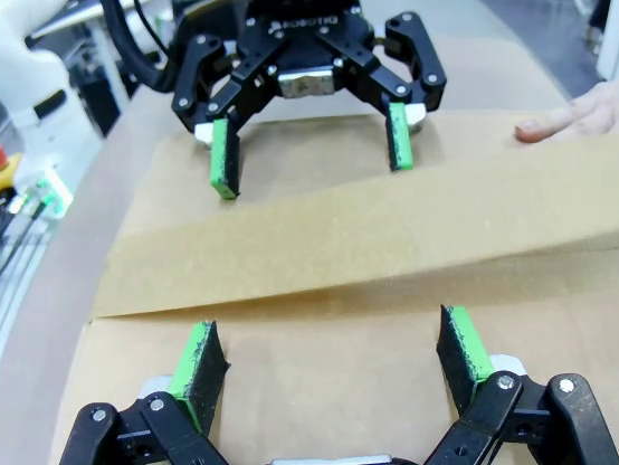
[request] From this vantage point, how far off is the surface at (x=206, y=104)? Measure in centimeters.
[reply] 21.2 centimeters.
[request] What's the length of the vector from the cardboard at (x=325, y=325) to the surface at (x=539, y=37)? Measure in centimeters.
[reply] 323.8 centimeters.
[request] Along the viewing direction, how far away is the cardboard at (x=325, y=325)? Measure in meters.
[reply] 0.153 meters.
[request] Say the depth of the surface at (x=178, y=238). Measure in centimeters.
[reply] 19.4 centimeters.
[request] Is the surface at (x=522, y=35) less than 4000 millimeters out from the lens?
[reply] Yes.
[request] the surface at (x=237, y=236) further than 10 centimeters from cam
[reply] Yes.
